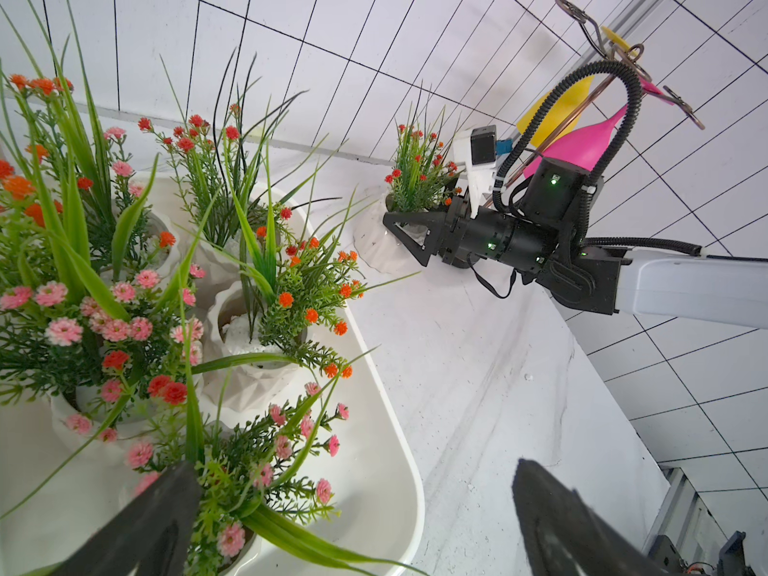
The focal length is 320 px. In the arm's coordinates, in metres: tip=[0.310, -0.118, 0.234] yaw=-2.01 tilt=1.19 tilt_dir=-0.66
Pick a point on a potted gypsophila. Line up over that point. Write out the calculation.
Potted gypsophila: pixel (421, 180)
Where the gripper would land: (266, 506)
Error right in the picture ≈ 0.143 m
Error up in the picture ≈ 0.324 m
Picture right, in the arm's axes = (cos(yaw), sin(yaw)) = (cos(-2.01), sin(-2.01)) = (-0.425, -0.905)
Picture up, in the arm's axes = (-sin(yaw), cos(yaw)) = (0.905, -0.425)
Move = error right × picture right + error up × picture up = 0.143 × (-0.425, -0.905) + 0.324 × (0.905, -0.425) = (0.232, -0.267) m
Target = tip + move = (0.310, -0.118) + (0.232, -0.267) = (0.542, -0.385) m
Distance to move = √(0.232² + (-0.267)²) = 0.354 m
Lined up already (within 0.02 m)? 0.354 ≥ 0.02, so no
